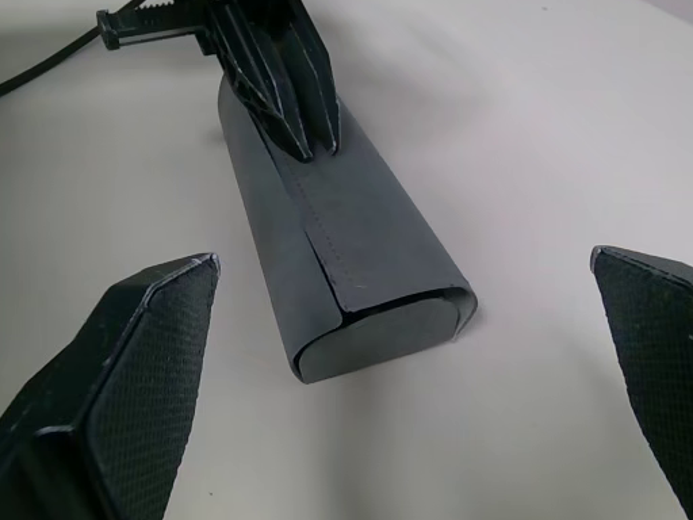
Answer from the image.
Query: At what distance from the camera does pixel (113, 392) appear?
Result: 6.2 centimeters
Query: When you look at this photo, can you tell me which of the two, pixel (371, 329) or pixel (171, 335), is positioned farther away from the camera that took it?
Result: pixel (371, 329)
Query: What's the z-distance of pixel (92, 375) from the camera?
Result: 6.1 centimeters
